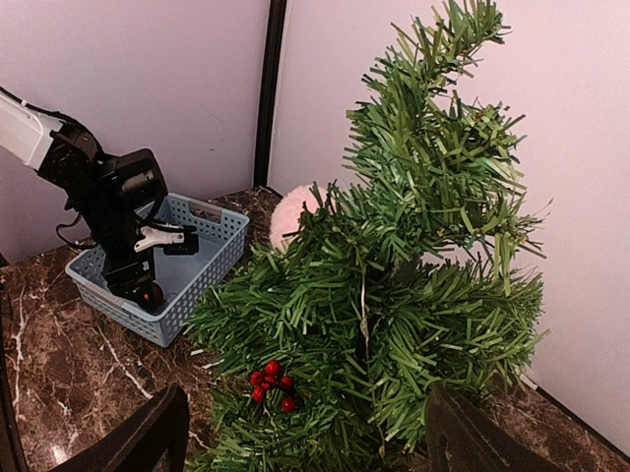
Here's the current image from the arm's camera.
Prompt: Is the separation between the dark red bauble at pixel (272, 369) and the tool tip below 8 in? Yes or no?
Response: yes

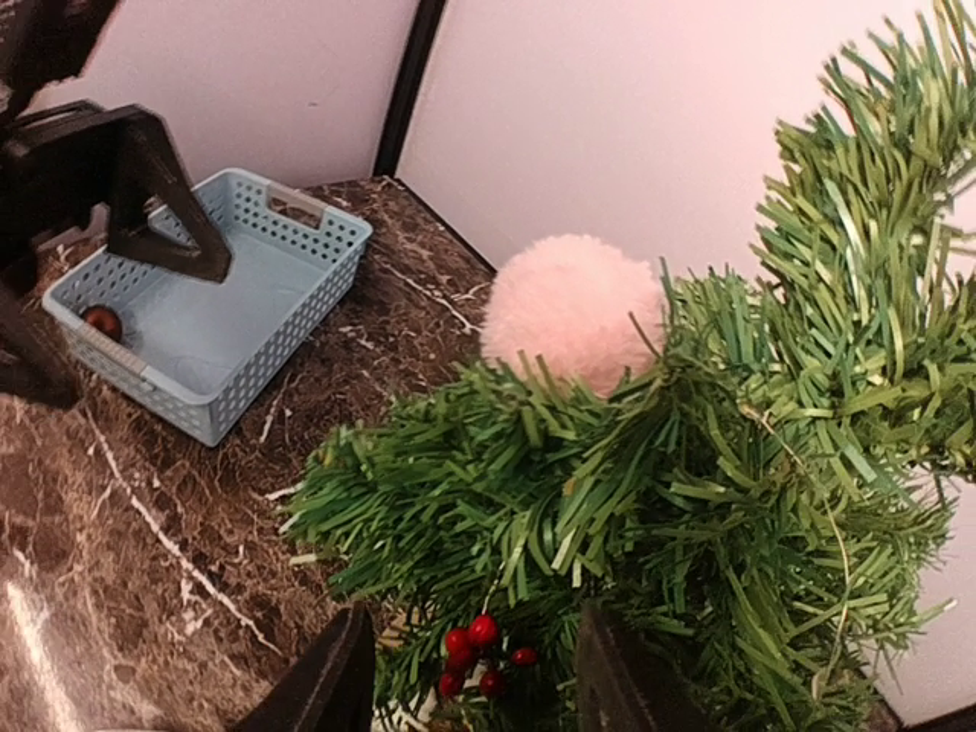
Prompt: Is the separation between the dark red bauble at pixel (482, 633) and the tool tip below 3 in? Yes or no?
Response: yes

